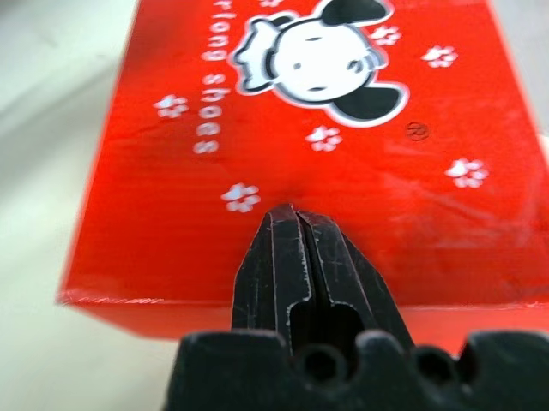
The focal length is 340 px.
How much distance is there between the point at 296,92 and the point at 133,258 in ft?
0.28

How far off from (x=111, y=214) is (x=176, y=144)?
0.03 metres

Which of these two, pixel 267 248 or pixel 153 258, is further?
pixel 153 258

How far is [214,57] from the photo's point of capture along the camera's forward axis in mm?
145

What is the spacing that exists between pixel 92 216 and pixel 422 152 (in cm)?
11.6

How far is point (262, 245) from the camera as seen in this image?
75 mm

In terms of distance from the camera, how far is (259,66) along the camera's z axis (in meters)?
0.14

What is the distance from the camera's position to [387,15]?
149mm

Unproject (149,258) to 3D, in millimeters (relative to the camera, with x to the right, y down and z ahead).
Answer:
(-38, 17, 106)

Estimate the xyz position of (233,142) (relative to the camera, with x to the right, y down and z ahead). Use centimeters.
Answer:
(-1.4, -2.3, 12.6)

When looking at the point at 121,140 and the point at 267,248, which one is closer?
the point at 267,248

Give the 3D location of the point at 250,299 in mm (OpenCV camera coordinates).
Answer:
(-4, 18, 64)

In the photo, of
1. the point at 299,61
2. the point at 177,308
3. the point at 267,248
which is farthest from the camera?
the point at 299,61

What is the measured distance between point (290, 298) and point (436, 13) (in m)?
0.15

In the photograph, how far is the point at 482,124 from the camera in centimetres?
12.1

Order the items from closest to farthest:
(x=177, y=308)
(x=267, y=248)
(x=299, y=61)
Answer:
(x=267, y=248), (x=177, y=308), (x=299, y=61)

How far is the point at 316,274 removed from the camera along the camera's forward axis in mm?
68

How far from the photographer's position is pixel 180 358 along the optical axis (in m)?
0.05

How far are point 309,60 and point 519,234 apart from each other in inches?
3.87

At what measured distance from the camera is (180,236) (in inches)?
4.30

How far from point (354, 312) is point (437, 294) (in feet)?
0.16

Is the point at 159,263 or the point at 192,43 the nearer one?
the point at 159,263

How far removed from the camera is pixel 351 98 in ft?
0.42
